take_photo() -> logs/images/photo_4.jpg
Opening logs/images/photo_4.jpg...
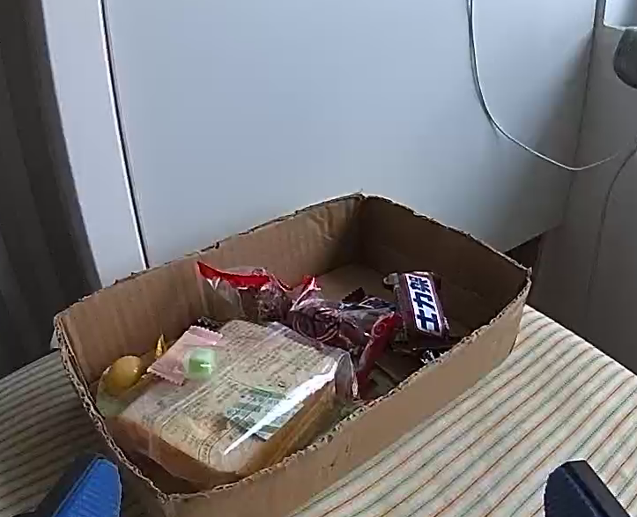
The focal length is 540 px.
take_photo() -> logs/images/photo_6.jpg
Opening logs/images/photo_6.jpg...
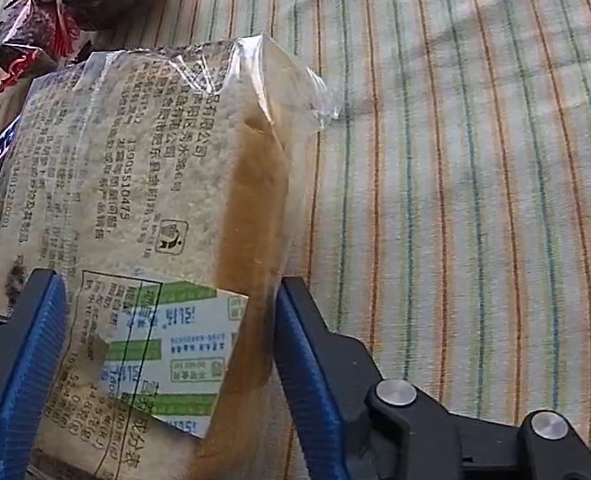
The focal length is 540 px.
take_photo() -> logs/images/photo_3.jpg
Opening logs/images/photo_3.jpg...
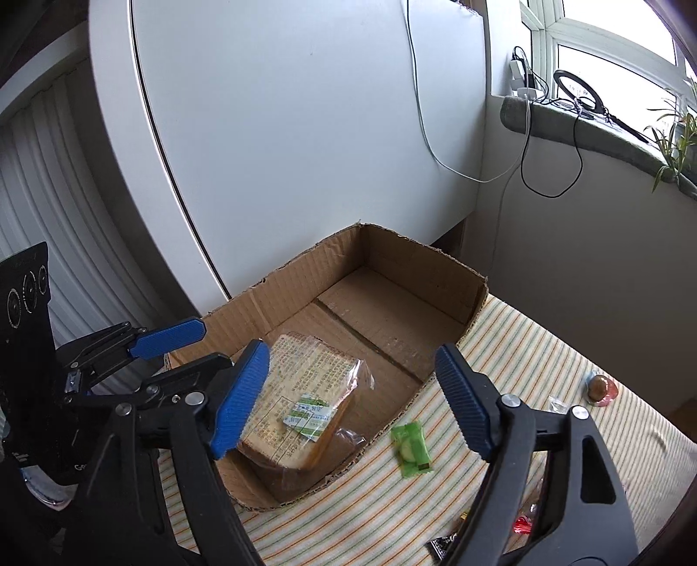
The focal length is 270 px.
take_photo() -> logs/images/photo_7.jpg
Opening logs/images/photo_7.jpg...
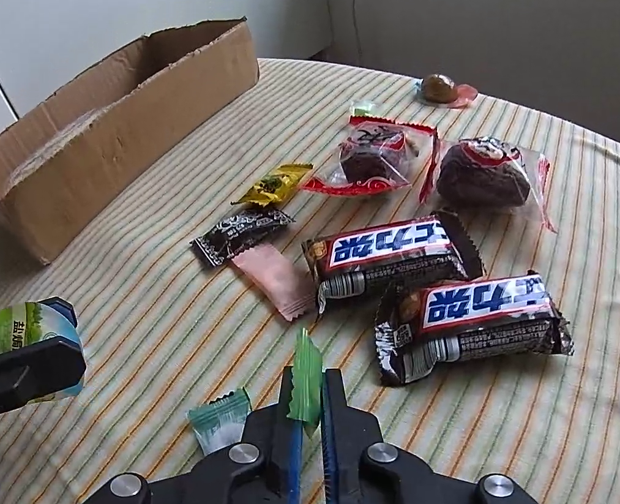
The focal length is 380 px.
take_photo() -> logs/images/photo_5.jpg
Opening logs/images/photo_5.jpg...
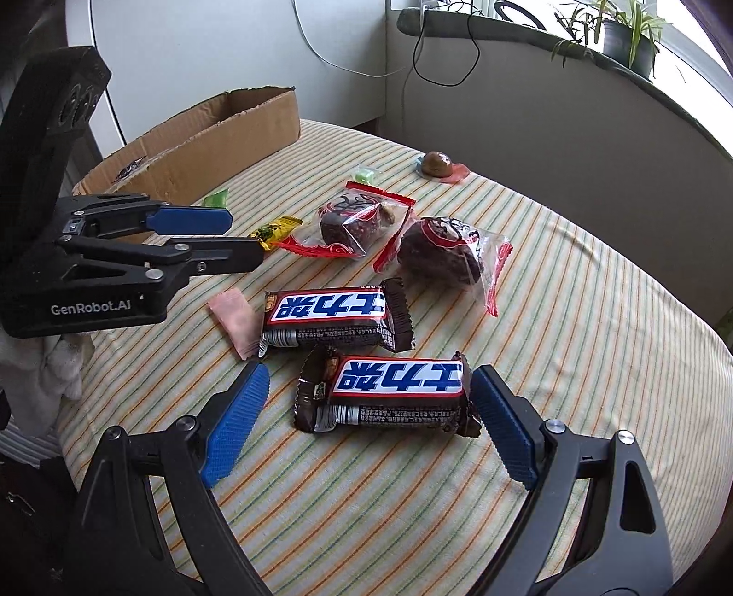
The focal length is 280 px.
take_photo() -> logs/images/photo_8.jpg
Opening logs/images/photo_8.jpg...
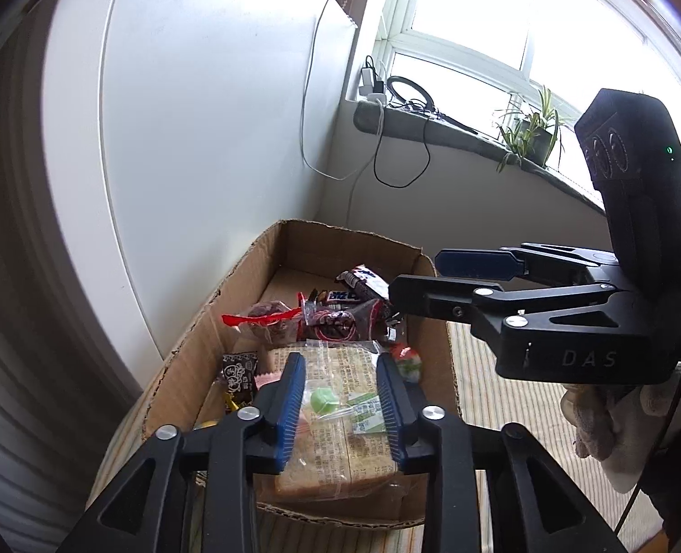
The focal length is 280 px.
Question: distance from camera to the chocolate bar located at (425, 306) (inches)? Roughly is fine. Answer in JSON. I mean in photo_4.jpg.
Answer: {"estimate_in": 13}

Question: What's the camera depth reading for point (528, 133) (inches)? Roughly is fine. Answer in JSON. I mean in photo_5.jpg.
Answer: {"estimate_in": 18}

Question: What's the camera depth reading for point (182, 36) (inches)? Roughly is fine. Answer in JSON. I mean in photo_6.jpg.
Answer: {"estimate_in": 8}

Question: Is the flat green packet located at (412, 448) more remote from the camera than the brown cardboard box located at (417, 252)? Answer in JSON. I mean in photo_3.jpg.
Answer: {"estimate": false}

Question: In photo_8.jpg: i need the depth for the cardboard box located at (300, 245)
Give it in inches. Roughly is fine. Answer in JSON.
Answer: {"estimate_in": 12}

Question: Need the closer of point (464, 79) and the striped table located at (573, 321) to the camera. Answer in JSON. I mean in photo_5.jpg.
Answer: {"estimate": "striped table located at (573, 321)"}

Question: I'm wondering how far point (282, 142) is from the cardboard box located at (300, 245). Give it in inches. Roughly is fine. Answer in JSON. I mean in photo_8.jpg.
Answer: {"estimate_in": 7}

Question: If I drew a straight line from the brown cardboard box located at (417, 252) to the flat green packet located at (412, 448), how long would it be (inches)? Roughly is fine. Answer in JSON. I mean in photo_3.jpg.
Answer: {"estimate_in": 7}

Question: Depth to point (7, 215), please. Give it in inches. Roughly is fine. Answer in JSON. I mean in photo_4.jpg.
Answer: {"estimate_in": 17}

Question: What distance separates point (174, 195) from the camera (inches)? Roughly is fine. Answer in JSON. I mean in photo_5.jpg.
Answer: {"estimate_in": 8}

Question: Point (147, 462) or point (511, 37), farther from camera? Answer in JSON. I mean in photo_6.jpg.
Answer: {"estimate": "point (511, 37)"}

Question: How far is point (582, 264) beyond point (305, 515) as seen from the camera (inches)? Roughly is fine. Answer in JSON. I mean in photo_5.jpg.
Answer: {"estimate_in": 3}

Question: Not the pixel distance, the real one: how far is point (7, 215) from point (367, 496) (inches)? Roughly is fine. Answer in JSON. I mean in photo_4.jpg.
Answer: {"estimate_in": 15}

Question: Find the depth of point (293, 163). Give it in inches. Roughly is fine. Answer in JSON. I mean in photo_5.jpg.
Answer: {"estimate_in": 10}

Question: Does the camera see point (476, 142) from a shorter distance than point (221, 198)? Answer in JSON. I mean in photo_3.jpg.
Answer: {"estimate": false}

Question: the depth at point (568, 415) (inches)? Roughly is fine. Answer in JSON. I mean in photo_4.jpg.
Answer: {"estimate_in": 12}

